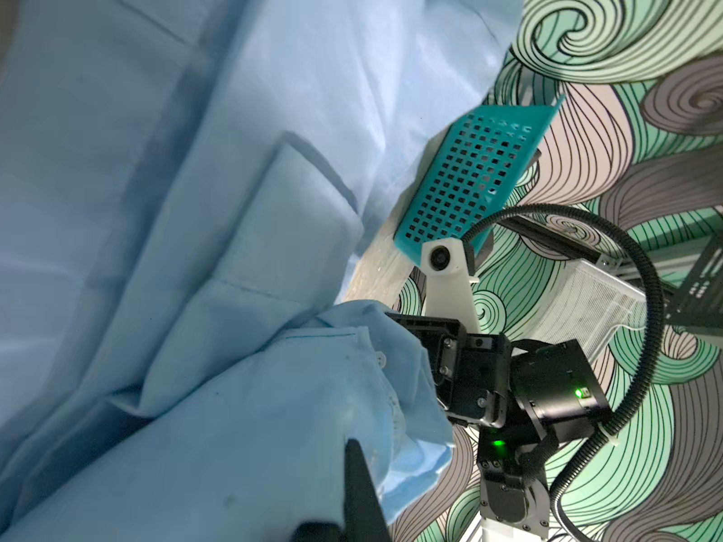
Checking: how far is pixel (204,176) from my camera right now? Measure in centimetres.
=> about 8 cm
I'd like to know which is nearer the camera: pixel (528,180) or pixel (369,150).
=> pixel (369,150)
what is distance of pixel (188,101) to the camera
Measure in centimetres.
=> about 7 cm
